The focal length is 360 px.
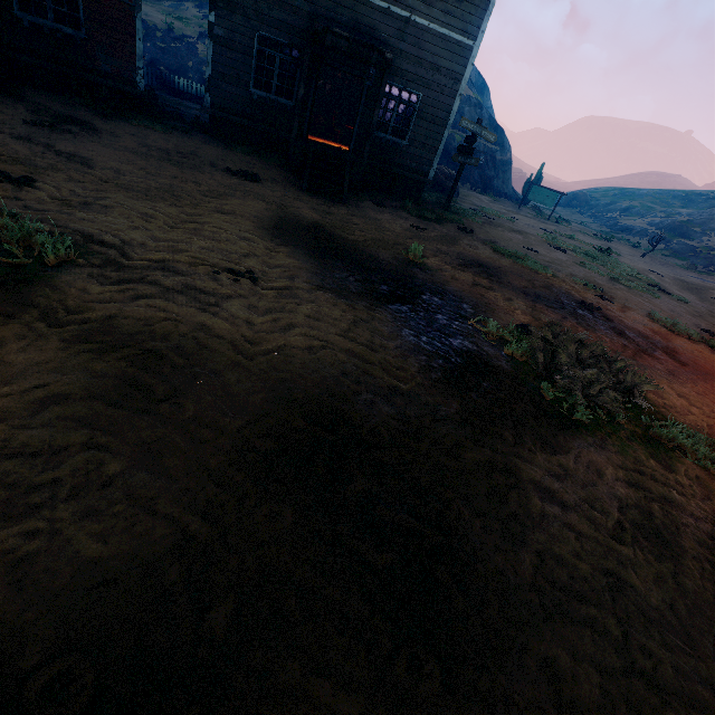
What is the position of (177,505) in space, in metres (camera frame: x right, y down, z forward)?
(-0.96, 0.79, 1.91)

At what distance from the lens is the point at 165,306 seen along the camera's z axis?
3291 millimetres

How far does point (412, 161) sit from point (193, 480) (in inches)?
547

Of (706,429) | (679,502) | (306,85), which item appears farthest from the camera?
(306,85)

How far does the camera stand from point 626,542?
8.52 ft

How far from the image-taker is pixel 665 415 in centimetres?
465

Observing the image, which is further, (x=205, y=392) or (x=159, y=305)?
(x=159, y=305)

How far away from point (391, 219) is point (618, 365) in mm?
7473

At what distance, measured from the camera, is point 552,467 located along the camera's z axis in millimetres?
3021

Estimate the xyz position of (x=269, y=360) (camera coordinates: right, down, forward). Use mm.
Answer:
(-757, 24, 3088)

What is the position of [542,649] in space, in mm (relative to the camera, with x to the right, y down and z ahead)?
(954, 1507, 1845)

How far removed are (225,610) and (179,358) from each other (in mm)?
1796

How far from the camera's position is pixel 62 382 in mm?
2289

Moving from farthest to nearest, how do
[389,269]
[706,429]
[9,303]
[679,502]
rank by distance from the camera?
[389,269]
[706,429]
[679,502]
[9,303]

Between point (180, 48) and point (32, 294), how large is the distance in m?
32.0

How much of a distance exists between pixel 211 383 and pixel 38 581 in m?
1.40

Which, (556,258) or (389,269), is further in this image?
(556,258)

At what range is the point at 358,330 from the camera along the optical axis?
3969mm

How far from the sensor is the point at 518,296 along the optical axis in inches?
291

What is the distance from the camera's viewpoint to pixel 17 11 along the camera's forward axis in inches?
353

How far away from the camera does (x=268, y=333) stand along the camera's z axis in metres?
3.43

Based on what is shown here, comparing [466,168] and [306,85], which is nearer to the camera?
[306,85]

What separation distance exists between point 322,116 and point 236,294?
1756 centimetres
